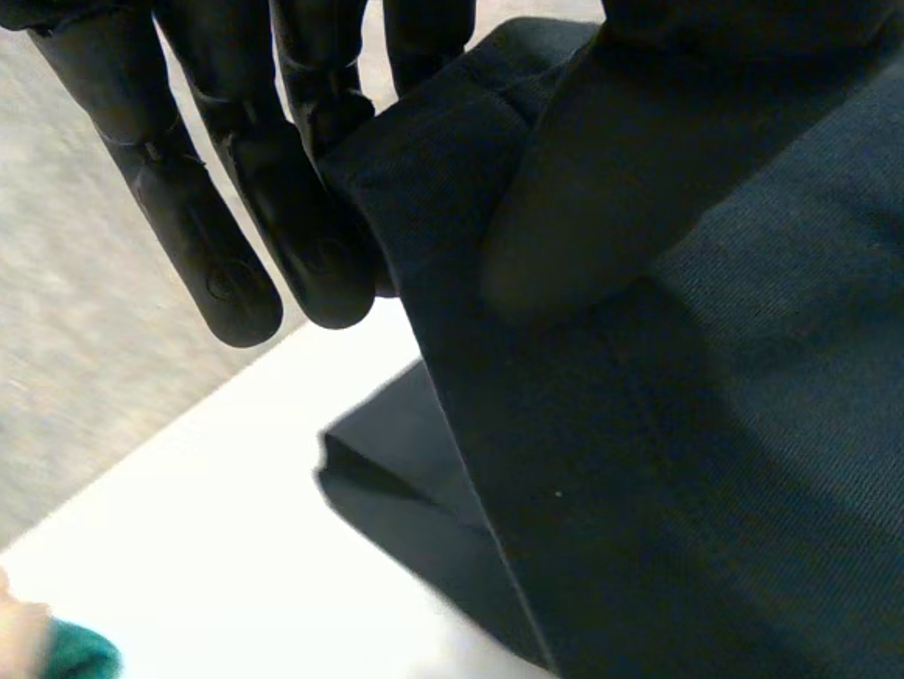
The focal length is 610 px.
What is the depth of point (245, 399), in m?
0.57
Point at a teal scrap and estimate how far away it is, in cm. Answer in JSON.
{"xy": [72, 665], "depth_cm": 29.7}
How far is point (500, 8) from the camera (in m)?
0.78
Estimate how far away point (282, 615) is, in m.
0.29
